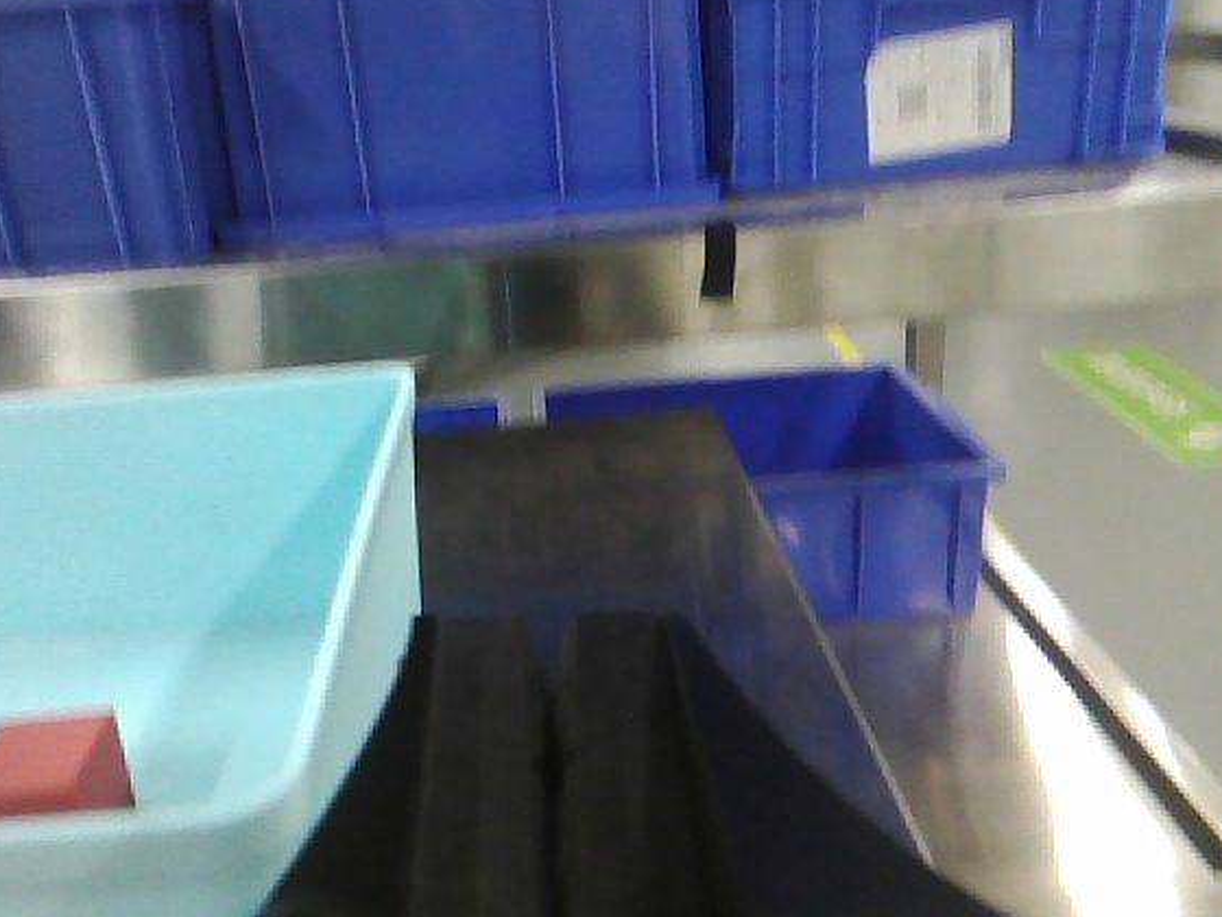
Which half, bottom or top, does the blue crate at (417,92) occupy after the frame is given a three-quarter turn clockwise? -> Bottom
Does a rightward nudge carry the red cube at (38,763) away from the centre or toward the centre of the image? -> Toward the centre
